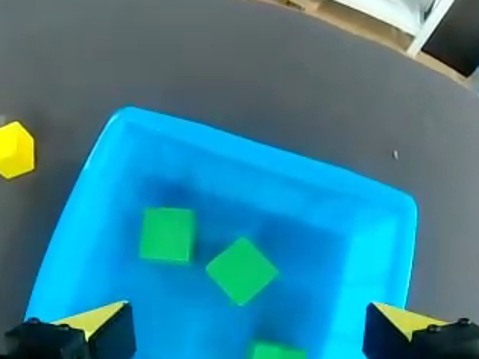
The green cube at (242, 270) measures 2.8cm across.
